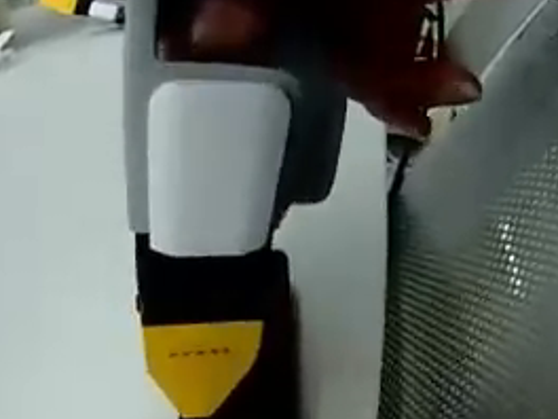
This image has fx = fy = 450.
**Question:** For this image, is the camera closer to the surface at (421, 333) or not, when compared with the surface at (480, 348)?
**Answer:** no

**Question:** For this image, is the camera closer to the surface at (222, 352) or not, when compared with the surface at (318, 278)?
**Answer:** yes

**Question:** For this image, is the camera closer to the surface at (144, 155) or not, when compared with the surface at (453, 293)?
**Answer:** yes

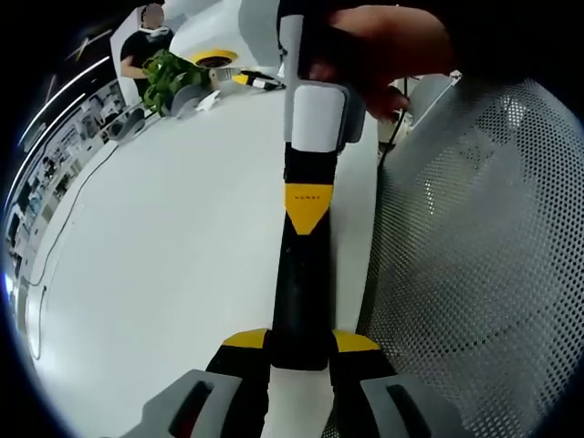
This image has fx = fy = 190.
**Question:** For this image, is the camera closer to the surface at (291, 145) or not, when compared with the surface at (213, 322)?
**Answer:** yes

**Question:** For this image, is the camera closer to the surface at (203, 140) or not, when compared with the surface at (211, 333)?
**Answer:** no

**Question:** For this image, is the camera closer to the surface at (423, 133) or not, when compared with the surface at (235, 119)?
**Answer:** yes

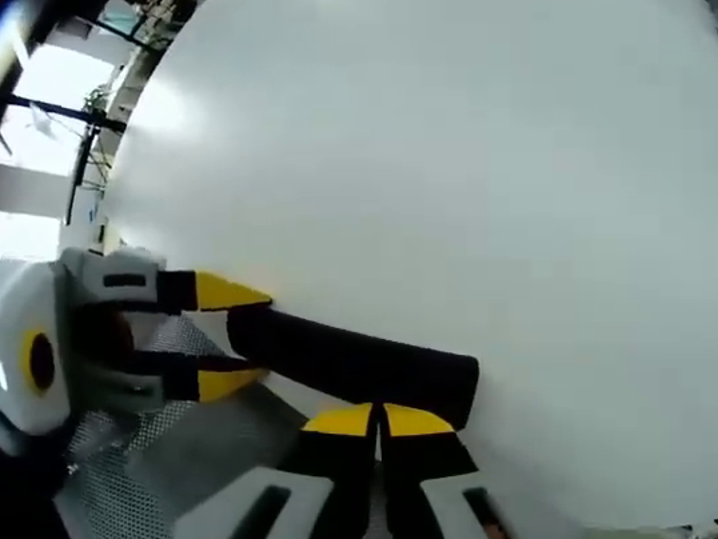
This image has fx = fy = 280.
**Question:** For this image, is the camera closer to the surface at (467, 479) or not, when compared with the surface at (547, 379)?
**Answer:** yes

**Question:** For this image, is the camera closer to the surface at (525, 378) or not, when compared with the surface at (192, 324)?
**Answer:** yes

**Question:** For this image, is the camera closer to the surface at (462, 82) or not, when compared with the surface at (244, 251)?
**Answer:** yes

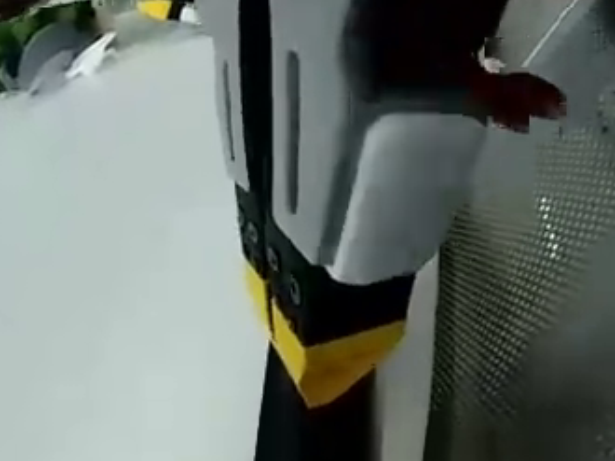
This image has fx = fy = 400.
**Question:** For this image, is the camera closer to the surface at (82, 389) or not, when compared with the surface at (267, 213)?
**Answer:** no

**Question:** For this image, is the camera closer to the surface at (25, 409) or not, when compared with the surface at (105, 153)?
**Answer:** yes

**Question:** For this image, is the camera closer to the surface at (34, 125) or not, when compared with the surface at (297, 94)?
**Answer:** no

